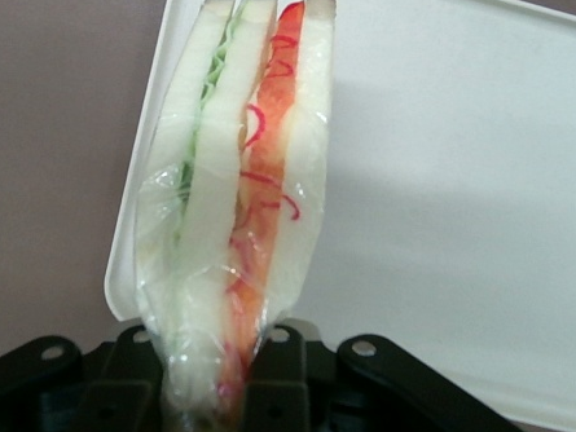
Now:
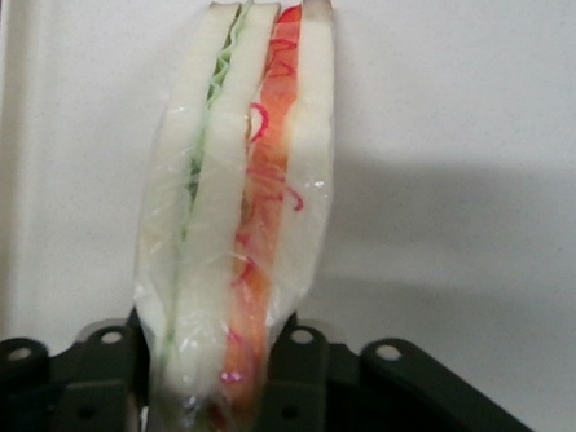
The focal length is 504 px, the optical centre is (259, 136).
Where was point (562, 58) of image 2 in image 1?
[491, 106]
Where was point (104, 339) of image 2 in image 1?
on the gripper
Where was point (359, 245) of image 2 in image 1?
[360, 205]
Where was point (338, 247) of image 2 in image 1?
[347, 205]
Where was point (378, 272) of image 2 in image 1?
[369, 223]
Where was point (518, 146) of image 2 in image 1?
[460, 155]
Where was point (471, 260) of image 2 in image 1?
[425, 220]
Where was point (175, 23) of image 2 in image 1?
hidden
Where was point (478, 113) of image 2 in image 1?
[439, 132]
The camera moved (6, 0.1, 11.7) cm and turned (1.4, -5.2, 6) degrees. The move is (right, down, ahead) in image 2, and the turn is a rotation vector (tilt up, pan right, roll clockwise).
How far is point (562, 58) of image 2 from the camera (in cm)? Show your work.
In image 1: (491, 106)
Lens distortion: small
Without the rotation = (491, 106) rotated by (-1.4, 5.2, -6) degrees = (544, 90)
Parallax in y = 90 - 58 = 32 px
Pixels from centre = 90 - 136 = -46 px
Depth = (focal length * move down - pixels from centre * move ahead) / parallax = (504 * 0.1 - (-46) * 11.7) / 32 = (50.4 - (-538.2)) / 32 = 588.6 / 32 = 18.4 cm
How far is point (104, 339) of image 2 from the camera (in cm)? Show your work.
In image 1: it moves with the camera, so can't triangulate
Depth ~ 11.6 cm
